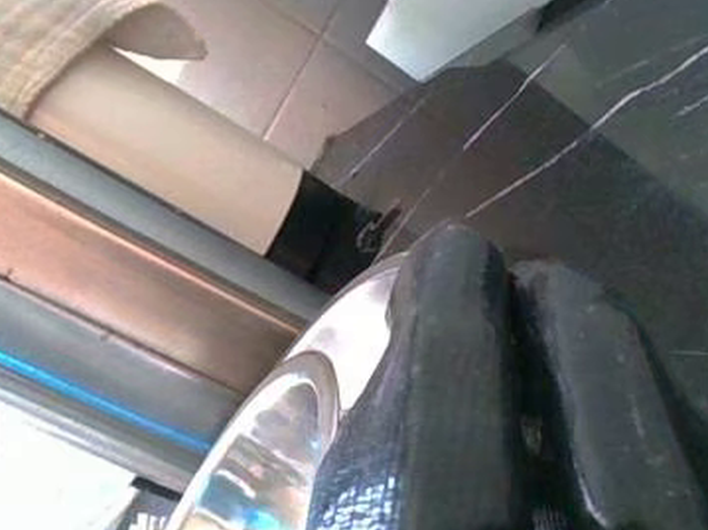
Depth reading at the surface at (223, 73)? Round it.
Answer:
The surface at (223, 73) sits 21 inches from the camera.
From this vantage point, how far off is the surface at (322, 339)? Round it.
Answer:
Looking through the camera, the surface at (322, 339) is about 9 inches away.
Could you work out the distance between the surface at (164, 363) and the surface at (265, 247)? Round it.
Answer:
The vector from the surface at (164, 363) to the surface at (265, 247) has a length of 4 inches.
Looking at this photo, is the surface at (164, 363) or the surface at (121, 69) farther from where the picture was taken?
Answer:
Checking the surface at (164, 363) against the surface at (121, 69), the farther from the camera turns out to be the surface at (121, 69).
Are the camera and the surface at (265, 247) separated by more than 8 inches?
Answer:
Yes.
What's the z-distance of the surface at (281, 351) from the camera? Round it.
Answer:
The estimated depth of the surface at (281, 351) from the camera is 13 inches.
